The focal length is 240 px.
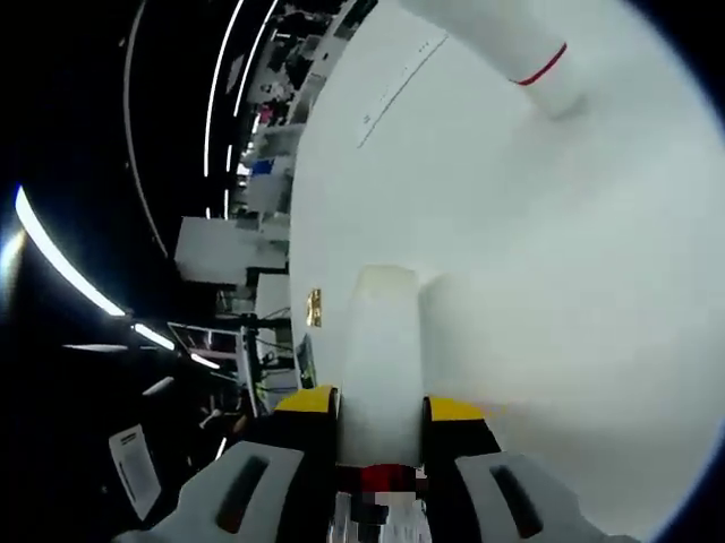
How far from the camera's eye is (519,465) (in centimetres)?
4.7

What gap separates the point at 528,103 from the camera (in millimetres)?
90

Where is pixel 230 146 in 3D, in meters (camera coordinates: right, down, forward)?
(-3.291, -3.058, 3.971)

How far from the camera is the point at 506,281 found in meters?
0.115

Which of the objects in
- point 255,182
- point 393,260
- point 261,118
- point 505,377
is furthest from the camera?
point 261,118

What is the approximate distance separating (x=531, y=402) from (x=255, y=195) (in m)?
2.885

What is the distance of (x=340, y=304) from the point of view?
30.7 centimetres

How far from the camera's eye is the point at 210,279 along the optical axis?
3628 mm

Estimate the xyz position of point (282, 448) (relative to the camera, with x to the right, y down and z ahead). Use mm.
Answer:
(-29, 51, 56)

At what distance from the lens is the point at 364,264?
25.6 centimetres

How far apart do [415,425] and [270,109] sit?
580.3cm

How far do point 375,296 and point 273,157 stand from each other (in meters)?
1.992

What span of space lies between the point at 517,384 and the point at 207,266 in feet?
15.155

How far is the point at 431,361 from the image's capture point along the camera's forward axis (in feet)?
0.528

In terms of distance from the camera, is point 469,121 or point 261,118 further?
point 261,118

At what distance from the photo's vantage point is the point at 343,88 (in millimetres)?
399

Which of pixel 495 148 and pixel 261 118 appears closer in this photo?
pixel 495 148

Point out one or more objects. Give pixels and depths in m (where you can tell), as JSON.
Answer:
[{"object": "white bottle", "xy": [384, 339], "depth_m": 0.111}, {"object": "red ring", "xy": [544, 69]}]
